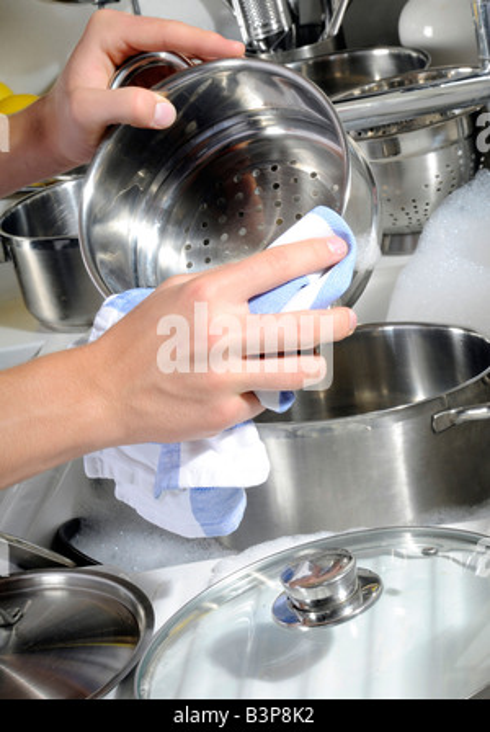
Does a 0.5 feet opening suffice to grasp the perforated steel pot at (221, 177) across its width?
nope
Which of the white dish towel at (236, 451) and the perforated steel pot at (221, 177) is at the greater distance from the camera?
the perforated steel pot
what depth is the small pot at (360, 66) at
approx. 7 feet
